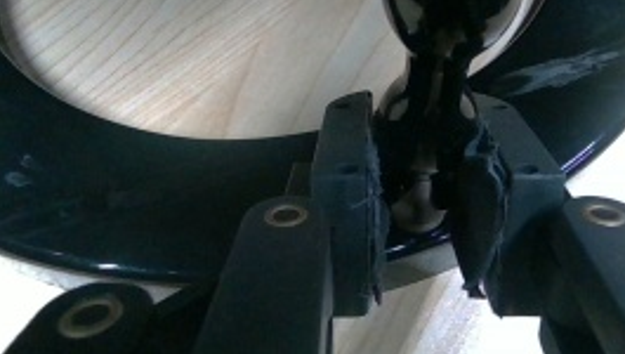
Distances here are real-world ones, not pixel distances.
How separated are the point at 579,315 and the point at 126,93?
5.26 inches

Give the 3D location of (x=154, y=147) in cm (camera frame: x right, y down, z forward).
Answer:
(-3.8, -0.7, 13.1)

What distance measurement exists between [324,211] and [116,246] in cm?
5.2

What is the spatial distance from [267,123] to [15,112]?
6.4 centimetres

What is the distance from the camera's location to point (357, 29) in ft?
0.524

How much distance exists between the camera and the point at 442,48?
0.246 ft

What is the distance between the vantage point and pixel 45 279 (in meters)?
0.118

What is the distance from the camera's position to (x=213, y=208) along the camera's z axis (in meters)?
0.117

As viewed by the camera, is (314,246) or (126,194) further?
(126,194)

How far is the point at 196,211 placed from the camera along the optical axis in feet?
0.380

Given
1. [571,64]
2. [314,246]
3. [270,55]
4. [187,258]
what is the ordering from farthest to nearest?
[270,55] > [571,64] > [187,258] > [314,246]

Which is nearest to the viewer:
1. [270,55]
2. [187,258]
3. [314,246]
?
[314,246]

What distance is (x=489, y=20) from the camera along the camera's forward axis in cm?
7.0

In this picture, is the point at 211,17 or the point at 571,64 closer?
the point at 571,64

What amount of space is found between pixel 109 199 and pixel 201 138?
0.109 feet

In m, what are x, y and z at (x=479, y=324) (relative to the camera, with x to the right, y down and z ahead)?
(0.038, 0.034, 0.114)

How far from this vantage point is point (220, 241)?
4.36 inches

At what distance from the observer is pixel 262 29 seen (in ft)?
0.537

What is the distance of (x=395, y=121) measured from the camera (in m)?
0.091

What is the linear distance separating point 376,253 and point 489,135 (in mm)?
28

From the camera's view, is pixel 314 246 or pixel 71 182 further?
pixel 71 182

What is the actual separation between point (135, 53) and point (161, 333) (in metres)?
0.119

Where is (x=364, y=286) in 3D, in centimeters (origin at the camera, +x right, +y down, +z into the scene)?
(0.9, 1.8, 8.4)
